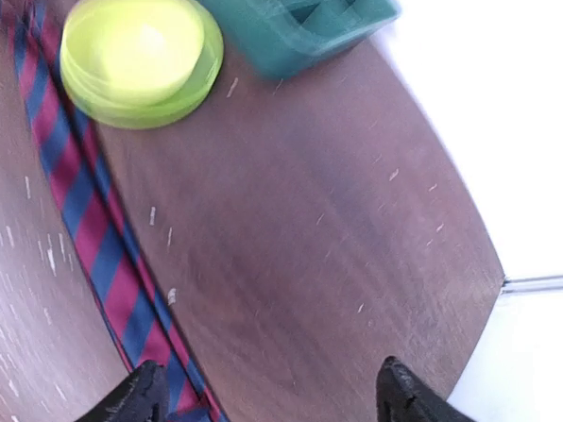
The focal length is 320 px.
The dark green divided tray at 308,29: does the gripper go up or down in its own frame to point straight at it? Go up.
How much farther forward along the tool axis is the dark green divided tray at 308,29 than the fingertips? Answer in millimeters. 340 millimeters from the fingertips.
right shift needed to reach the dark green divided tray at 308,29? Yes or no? yes
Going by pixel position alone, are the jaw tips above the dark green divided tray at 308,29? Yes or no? No.
